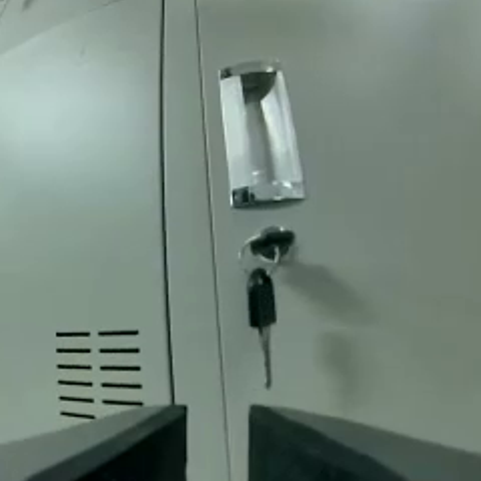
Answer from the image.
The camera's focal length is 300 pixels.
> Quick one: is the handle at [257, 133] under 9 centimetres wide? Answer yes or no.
yes
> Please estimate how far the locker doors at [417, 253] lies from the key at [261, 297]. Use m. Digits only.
0.092
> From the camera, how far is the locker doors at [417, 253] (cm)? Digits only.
15.1
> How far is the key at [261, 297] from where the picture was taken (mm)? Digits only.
155
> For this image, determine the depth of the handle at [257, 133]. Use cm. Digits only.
18.4
